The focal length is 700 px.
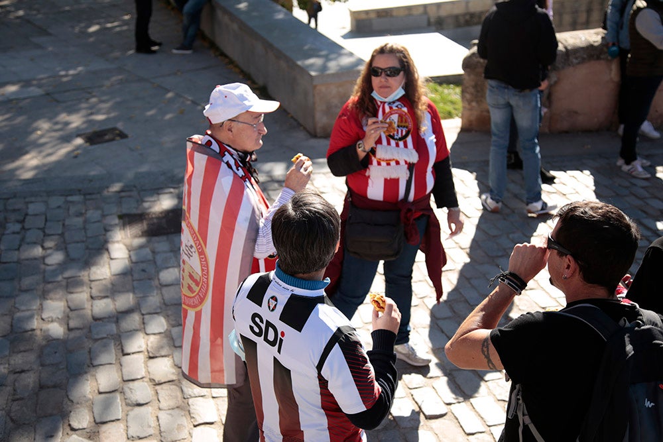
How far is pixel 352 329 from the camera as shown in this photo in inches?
94.8

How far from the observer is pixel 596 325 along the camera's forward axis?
7.33ft

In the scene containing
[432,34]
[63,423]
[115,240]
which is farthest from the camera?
[432,34]

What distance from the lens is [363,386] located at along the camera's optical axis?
2.33m

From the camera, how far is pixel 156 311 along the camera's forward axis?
16.2 feet

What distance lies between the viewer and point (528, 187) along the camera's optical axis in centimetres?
628

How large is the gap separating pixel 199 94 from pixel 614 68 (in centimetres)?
501

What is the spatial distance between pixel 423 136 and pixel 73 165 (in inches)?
173

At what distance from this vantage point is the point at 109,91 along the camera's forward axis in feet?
29.8

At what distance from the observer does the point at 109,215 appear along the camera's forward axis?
6.14 meters

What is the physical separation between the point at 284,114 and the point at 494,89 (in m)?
3.14

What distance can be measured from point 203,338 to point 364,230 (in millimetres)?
1100

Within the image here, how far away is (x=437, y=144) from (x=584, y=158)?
3860 mm

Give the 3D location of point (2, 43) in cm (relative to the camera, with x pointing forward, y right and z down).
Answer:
(1092, -516, -278)

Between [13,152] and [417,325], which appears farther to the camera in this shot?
[13,152]

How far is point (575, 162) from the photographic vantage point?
7.32 meters

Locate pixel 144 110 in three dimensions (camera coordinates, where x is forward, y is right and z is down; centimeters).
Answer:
(855, -229, -136)

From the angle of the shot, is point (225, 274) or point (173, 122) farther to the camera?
point (173, 122)

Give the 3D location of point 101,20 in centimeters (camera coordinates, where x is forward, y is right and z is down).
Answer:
(1205, -398, -346)

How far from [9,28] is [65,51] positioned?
72.4 inches

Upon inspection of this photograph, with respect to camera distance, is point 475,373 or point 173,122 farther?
point 173,122

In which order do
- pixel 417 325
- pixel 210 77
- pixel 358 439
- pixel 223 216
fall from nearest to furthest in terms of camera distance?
pixel 358 439 → pixel 223 216 → pixel 417 325 → pixel 210 77

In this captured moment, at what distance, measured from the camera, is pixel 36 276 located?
526 cm
